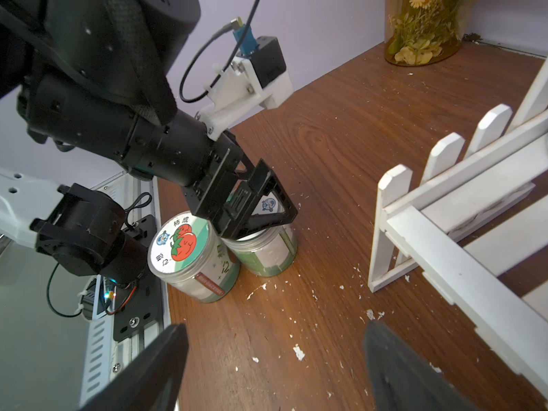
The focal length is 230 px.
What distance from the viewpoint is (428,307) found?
24.3 centimetres

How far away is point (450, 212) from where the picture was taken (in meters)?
0.155

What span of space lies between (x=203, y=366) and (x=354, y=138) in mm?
406

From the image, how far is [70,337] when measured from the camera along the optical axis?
0.359 m

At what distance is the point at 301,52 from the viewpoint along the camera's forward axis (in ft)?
1.854

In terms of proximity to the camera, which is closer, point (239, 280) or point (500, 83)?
point (239, 280)

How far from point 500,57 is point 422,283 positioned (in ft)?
1.531

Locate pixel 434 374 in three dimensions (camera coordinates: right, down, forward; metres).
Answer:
(0.046, 0.045, 0.067)

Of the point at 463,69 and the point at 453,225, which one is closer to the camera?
the point at 453,225

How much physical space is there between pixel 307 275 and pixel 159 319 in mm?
218

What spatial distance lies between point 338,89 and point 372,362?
565mm

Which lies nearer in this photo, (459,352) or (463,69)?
(459,352)

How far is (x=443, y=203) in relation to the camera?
0.159m

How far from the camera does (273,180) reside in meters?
0.203

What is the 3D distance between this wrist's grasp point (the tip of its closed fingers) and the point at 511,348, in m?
0.106

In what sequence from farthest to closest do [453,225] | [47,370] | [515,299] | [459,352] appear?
[47,370] > [459,352] > [453,225] > [515,299]

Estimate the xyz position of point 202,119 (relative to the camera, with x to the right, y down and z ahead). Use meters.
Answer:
(-0.066, -0.075, 0.212)

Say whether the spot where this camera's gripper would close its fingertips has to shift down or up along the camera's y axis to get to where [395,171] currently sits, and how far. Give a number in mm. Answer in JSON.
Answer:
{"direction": "up", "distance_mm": 71}

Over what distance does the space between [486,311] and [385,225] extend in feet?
0.213

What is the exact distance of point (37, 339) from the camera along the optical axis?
377mm

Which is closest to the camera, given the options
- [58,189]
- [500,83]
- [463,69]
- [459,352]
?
[459,352]

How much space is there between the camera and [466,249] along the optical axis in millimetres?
143

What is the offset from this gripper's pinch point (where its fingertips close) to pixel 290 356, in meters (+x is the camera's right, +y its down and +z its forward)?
(0.015, 0.103, 0.159)

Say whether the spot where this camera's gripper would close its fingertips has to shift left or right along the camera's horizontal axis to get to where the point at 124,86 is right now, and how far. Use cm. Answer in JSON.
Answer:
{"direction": "left", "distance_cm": 8.6}

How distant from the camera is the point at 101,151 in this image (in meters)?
0.159

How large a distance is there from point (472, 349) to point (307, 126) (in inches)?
16.23

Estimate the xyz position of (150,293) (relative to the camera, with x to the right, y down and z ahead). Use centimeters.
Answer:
(-18.7, 12.5, 34.4)
